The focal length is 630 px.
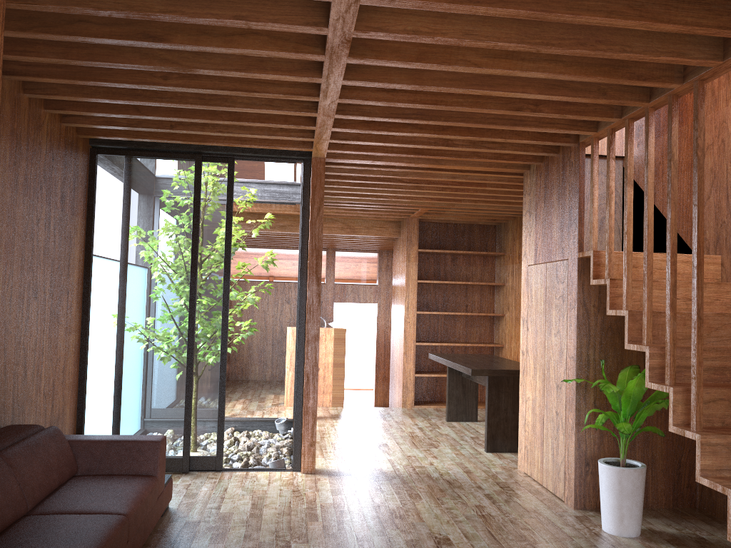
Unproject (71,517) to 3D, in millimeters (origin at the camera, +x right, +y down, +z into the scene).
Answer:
(-1254, 988, 2604)

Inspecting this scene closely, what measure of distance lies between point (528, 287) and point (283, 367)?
5892 mm

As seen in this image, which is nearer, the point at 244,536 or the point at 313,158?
the point at 244,536

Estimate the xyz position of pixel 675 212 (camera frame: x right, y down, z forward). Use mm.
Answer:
(1452, -317, 3065)

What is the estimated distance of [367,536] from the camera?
3355mm

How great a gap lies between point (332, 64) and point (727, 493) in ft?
8.03

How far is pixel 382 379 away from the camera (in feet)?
33.1

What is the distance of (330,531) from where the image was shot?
341cm

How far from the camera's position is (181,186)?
4547 mm

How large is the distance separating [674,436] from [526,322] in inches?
50.2

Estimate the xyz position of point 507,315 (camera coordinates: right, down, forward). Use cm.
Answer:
(160, 46, 772)

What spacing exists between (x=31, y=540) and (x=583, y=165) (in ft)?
11.5

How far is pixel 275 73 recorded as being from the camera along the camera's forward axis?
2.98 metres

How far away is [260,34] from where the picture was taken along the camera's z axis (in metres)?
2.70

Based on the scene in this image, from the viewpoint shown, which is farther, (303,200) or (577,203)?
(303,200)

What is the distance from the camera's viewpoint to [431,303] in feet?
26.5

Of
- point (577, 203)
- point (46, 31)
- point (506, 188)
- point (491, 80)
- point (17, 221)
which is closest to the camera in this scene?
point (46, 31)

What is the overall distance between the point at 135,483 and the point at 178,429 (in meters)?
1.38

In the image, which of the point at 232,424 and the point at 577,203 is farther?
the point at 232,424

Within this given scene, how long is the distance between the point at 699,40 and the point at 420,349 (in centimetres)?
577

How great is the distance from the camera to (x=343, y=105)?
3.59m

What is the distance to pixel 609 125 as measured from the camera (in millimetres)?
3632

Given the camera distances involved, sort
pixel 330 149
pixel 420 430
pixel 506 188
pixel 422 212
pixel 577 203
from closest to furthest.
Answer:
pixel 577 203, pixel 330 149, pixel 506 188, pixel 420 430, pixel 422 212
